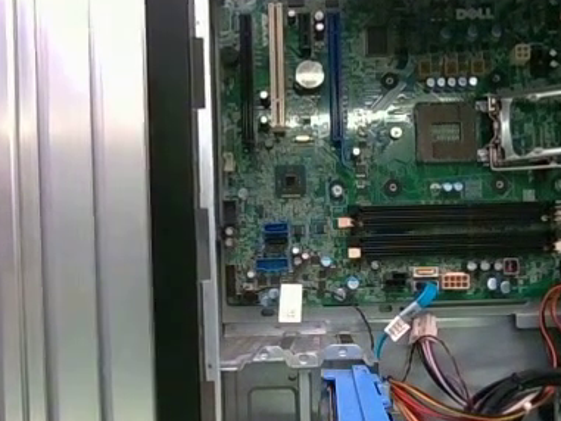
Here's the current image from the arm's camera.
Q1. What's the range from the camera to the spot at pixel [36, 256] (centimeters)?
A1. Measured from the camera, the spot at pixel [36, 256] is 43.9 cm away.

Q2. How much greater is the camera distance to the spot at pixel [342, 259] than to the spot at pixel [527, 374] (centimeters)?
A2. The offset in depth of the spot at pixel [342, 259] relative to the spot at pixel [527, 374] is 5.9 cm.

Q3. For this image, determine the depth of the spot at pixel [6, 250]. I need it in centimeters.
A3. Looking through the camera, the spot at pixel [6, 250] is about 44.1 cm away.

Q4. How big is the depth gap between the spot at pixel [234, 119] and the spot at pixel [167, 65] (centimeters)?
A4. The depth gap between the spot at pixel [167, 65] and the farther spot at pixel [234, 119] is 15.5 cm.

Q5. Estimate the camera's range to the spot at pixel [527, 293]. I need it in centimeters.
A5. The camera's distance to the spot at pixel [527, 293] comes out to 39.2 cm.

